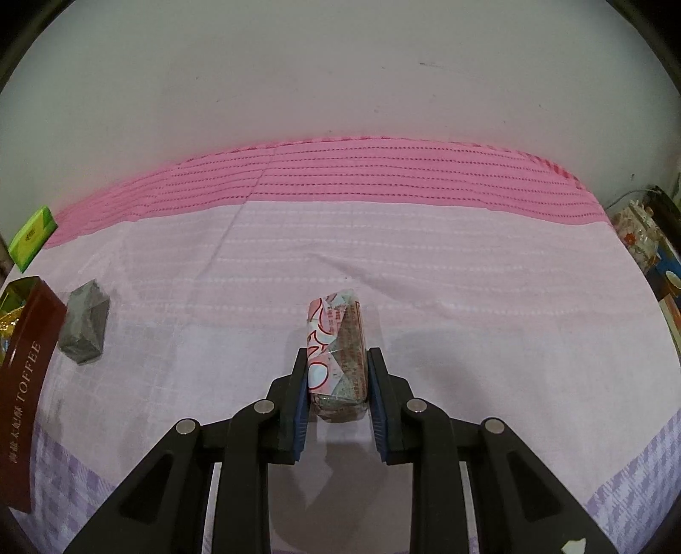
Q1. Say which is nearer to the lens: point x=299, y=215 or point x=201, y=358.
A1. point x=201, y=358

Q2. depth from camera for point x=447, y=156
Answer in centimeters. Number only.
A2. 26.7

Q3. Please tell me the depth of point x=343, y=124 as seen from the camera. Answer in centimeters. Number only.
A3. 29.4

